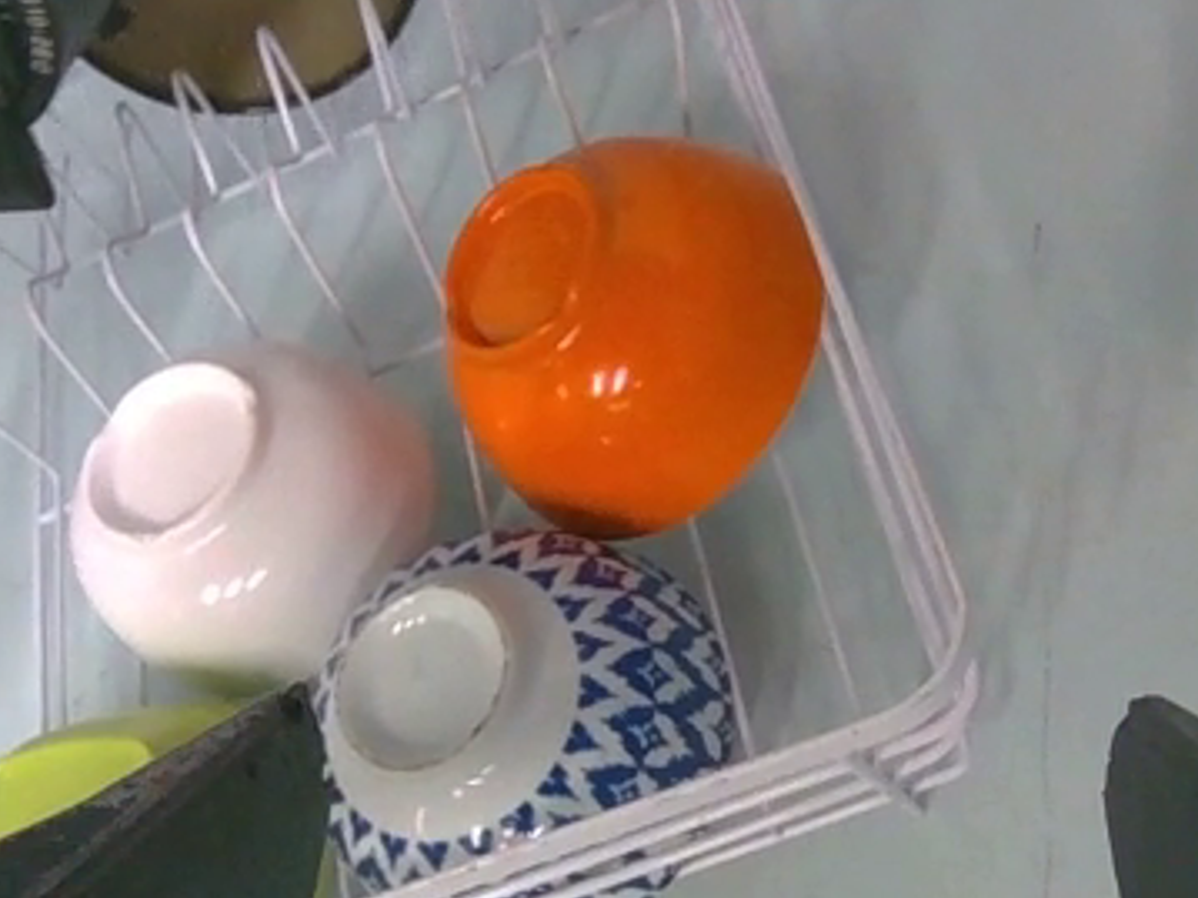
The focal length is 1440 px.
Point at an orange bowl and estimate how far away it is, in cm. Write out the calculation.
Position in the image: (629, 262)
Edges: (463, 404), (815, 259)
Span in pixels = sqrt((815 - 463)**2 + (404 - 259)**2) = 381 px
Physical span ~ 10.0 cm
Distance from the camera = focal length * physical span / span in pixels = 1440 * 10.0 / 381 = 37.8 cm
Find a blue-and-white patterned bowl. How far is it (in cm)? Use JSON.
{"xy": [532, 679], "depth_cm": 33.7}
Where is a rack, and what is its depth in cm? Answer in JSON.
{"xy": [238, 228], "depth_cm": 55.6}
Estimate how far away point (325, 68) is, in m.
0.452
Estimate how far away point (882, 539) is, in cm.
40.6
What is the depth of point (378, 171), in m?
0.542
